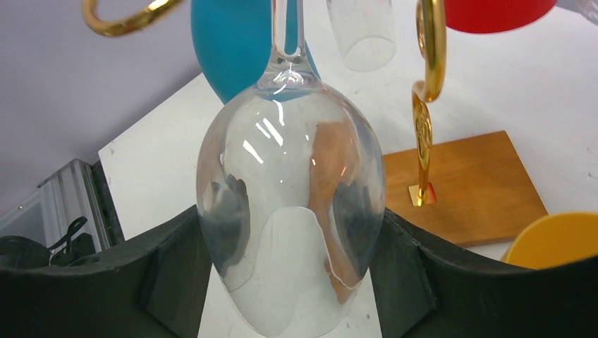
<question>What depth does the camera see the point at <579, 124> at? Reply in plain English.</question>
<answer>Estimated at 34.1 centimeters.</answer>
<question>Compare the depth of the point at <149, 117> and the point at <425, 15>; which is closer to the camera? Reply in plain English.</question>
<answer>The point at <425, 15>, it seems.</answer>
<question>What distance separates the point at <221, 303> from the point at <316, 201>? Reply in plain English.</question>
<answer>That's roughly 33.6 centimeters.</answer>
